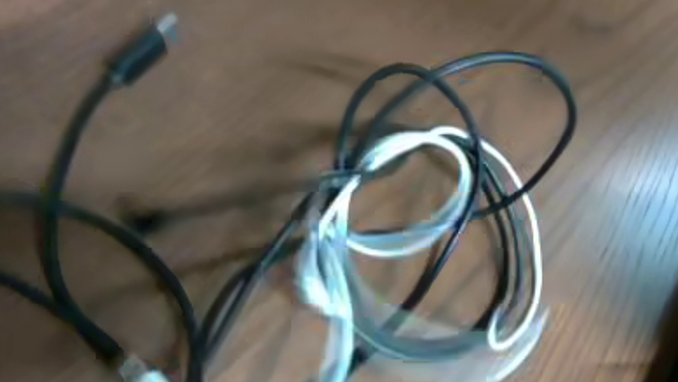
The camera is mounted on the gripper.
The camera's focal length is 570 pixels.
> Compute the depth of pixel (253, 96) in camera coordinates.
Depth: 304 millimetres.
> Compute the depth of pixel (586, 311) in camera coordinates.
Depth: 338 millimetres.
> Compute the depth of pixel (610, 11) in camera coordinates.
Depth: 460 millimetres.
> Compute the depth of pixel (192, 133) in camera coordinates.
Depth: 283 millimetres.
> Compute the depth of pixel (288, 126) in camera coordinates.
Depth: 305 millimetres.
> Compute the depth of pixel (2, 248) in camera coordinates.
Depth: 235 millimetres.
